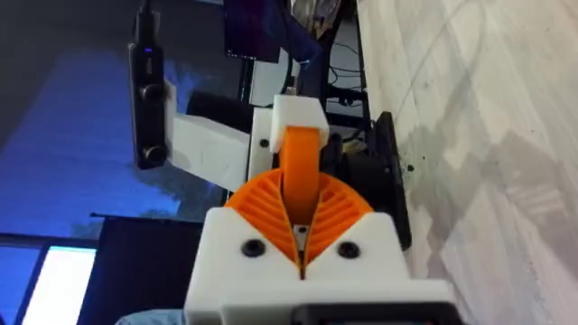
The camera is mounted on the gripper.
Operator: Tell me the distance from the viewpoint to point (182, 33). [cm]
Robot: Roughly 282 cm
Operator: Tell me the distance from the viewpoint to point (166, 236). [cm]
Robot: Roughly 179 cm
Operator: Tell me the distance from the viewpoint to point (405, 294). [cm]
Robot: Roughly 11 cm
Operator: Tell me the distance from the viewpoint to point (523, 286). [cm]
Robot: Roughly 23 cm
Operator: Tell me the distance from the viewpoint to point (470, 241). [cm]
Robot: Roughly 29 cm
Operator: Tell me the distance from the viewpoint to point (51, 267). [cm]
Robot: Roughly 205 cm
